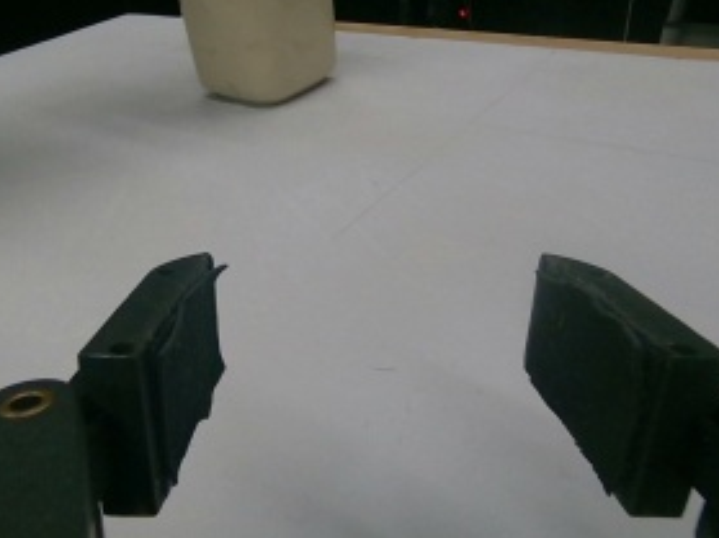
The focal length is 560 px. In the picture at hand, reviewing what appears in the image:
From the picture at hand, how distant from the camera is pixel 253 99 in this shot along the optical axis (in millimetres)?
364

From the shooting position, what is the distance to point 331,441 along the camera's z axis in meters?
0.157

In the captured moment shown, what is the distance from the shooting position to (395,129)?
0.324 m

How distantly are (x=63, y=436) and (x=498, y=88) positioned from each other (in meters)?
0.356

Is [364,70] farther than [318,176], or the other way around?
[364,70]

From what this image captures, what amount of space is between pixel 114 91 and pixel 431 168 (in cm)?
28.0

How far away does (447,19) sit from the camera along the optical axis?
1931 millimetres

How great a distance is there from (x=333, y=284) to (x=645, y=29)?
157.4 cm

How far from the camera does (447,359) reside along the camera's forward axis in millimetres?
179

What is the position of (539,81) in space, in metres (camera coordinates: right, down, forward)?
(0.116, -0.122, 0.371)

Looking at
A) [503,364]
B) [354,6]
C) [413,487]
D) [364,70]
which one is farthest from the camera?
[354,6]

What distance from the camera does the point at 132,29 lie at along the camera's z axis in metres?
0.586

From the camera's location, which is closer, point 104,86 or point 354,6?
point 104,86

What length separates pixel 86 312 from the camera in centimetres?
21.0

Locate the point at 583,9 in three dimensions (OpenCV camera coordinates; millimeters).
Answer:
(603, -702, 1552)

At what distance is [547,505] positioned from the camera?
139 millimetres

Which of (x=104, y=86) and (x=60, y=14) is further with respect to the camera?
(x=60, y=14)

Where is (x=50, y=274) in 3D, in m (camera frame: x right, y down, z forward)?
(-0.133, 0.002, 0.233)

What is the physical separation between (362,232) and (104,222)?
0.414ft

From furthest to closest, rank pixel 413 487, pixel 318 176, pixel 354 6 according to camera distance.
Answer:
pixel 354 6 → pixel 318 176 → pixel 413 487

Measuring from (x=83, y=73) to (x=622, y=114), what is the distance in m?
0.423

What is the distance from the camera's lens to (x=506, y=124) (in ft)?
1.043

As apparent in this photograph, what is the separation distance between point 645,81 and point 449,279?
23.4 centimetres
